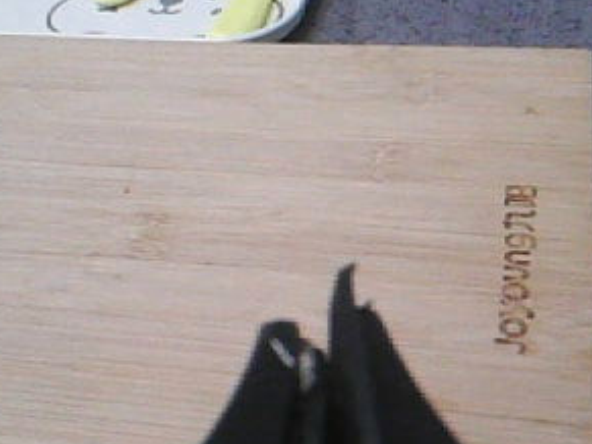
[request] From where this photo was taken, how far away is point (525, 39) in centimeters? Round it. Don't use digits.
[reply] forty-two centimetres
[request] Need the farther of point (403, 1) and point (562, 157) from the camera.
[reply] point (403, 1)
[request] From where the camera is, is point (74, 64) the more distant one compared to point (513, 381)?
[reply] yep
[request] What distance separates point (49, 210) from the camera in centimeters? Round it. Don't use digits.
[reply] thirty-five centimetres
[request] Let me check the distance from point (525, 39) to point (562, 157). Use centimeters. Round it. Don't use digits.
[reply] ten centimetres
